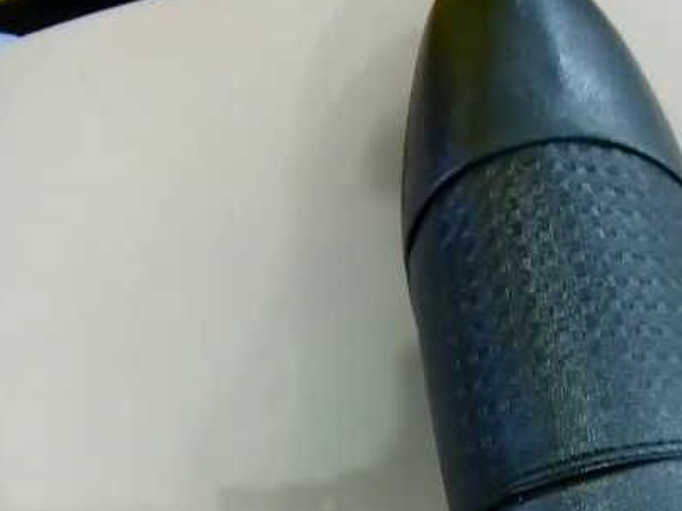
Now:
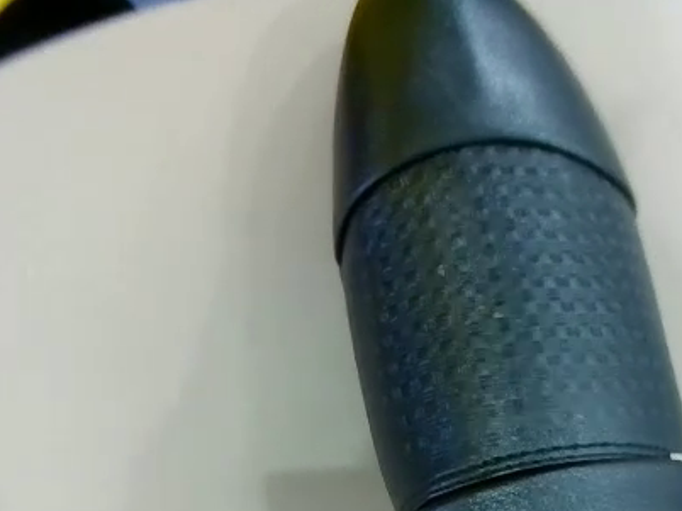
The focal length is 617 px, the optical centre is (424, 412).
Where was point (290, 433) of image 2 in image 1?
[335, 431]
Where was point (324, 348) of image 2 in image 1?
[377, 346]
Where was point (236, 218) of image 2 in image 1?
[293, 206]
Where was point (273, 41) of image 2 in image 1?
[341, 29]
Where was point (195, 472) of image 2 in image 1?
[232, 466]
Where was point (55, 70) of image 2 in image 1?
[108, 40]
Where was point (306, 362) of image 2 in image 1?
[356, 358]
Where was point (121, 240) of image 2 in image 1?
[169, 220]
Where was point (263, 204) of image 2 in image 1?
[323, 194]
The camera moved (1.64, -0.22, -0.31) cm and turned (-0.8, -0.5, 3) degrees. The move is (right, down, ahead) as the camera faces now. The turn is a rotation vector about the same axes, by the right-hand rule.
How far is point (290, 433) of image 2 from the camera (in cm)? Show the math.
Match in image 1: (335, 431)
Lens distortion: small
Without the rotation = (335, 431) rotated by (0.8, 0.5, -3) degrees = (341, 427)
Disparity in x = 341 - 290 = 51 px
Pixels from centre = 341 - 424 = -83 px
Depth = (focal length * move right - pixels from centre * move ahead) / disparity = (617 * 1.64 - (-83) * (-0.31)) / 51 = (1011.88 - 25.73) / 51 = 986.15 / 51 = 19.3 cm
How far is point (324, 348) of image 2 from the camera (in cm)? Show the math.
Match in image 1: (377, 346)
Lens distortion: small
Without the rotation = (377, 346) rotated by (0.8, 0.5, -3) degrees = (379, 340)
Disparity in x = 379 - 324 = 55 px
Pixels from centre = 379 - 424 = -45 px
Depth = (focal length * move right - pixels from centre * move ahead) / disparity = (617 * 1.64 - (-45) * (-0.31)) / 55 = (1011.88 - 13.95) / 55 = 997.93 / 55 = 18.1 cm
